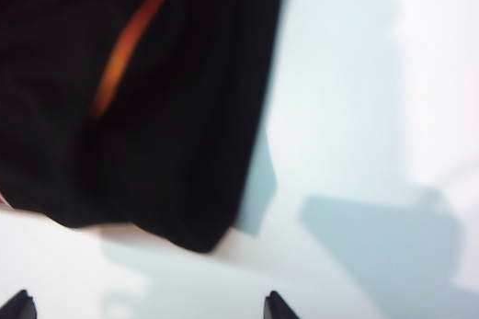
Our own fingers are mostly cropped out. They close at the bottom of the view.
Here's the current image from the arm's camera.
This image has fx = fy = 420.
To face the basketball jersey at (79, 67) head-on, the hand should translate 4.7 cm left and 0.8 cm up.
